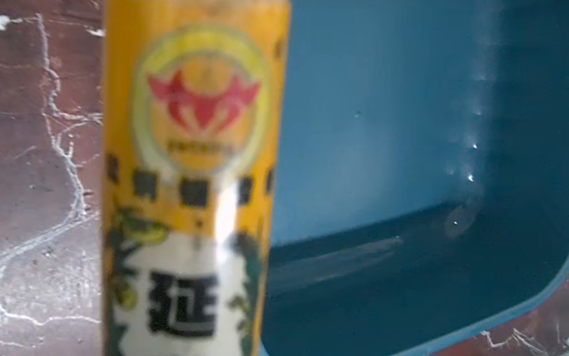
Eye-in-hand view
Question: Does the point at (45, 187) or the point at (475, 256) sit farther from the camera? Answer in a sentence.
Answer: The point at (475, 256) is further.

Question: distance camera the point at (211, 49)
A rough figure will do. Tell me briefly.
Answer: Estimated at 5 centimetres.

Question: What's the camera's distance to the point at (410, 10)? A rough figure will do. Answer in a sentence.
Answer: The camera is 32 centimetres from the point at (410, 10).

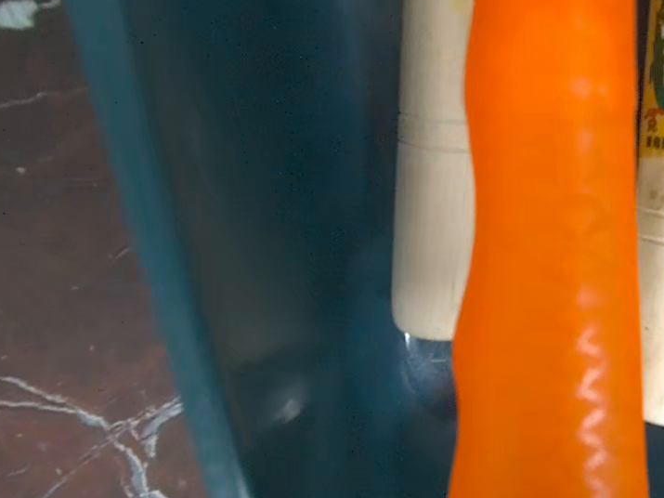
Question: distance camera the point at (410, 224)
A rough figure will do. Tell me briefly.
Answer: Estimated at 15 centimetres.

Question: What's the camera's distance to the point at (266, 301)? A rough figure will do. Answer in a sentence.
Answer: The camera is 13 centimetres from the point at (266, 301).

